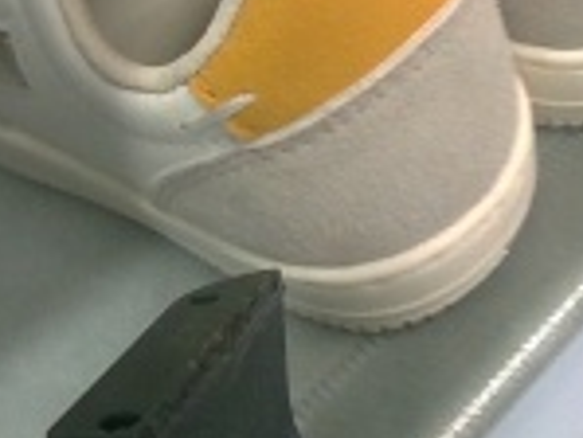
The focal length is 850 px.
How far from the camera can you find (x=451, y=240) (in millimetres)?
133

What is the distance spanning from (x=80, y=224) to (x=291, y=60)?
81mm

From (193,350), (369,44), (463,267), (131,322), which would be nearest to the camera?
(193,350)

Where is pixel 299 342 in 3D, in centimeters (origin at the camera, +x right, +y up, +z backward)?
(0.2, -2.2, -15.5)

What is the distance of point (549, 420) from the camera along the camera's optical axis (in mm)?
138

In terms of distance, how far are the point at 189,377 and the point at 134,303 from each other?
0.089m

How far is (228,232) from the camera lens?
0.459ft

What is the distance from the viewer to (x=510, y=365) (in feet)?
0.462

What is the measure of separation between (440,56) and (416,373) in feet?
0.183

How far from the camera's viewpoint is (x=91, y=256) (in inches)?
6.94

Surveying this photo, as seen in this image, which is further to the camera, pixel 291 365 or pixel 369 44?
pixel 291 365

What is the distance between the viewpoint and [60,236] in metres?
0.181

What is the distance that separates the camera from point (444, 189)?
0.129 m

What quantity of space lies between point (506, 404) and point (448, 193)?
39 mm

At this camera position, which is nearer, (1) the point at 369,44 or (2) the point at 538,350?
(1) the point at 369,44

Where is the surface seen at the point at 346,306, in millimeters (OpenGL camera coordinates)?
(9, -15, -142)

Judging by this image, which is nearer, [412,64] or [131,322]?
[412,64]

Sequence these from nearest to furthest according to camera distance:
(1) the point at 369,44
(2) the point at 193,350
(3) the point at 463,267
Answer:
(2) the point at 193,350 < (1) the point at 369,44 < (3) the point at 463,267

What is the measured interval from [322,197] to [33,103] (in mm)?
52

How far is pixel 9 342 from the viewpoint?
0.170m

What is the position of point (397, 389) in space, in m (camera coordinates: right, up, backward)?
(0.018, -0.029, -0.144)

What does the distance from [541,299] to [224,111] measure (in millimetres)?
64

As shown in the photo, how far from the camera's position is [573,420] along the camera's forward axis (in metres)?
0.137
